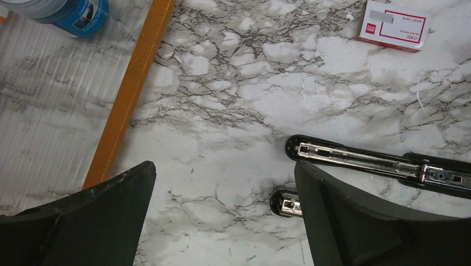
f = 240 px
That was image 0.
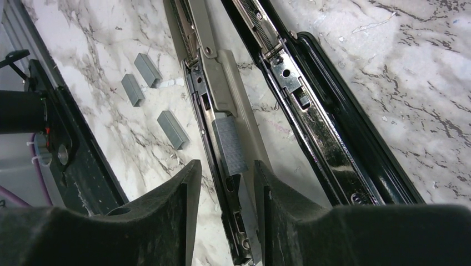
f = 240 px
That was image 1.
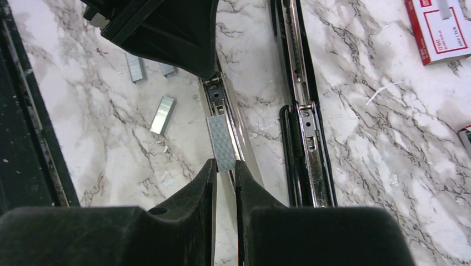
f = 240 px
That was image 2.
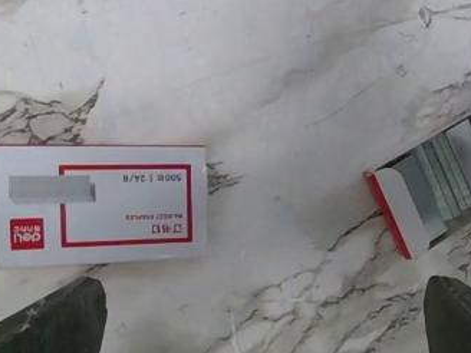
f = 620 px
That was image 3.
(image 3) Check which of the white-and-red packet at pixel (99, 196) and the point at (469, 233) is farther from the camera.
the point at (469, 233)
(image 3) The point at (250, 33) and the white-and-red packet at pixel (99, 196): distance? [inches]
3.2 inches
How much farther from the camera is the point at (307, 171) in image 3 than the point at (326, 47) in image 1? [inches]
4.0 inches
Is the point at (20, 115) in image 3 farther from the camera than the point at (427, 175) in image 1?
yes
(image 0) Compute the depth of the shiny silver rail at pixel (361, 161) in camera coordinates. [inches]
9.5 inches
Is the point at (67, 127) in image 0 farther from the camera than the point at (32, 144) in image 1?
no
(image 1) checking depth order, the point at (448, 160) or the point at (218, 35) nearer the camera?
the point at (448, 160)
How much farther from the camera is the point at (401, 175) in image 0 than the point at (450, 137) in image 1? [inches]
5.3 inches
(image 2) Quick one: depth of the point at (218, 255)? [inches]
8.5 inches
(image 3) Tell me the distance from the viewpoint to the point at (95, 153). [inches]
8.3 inches
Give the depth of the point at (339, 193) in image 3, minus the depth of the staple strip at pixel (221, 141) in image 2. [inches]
3.6 inches
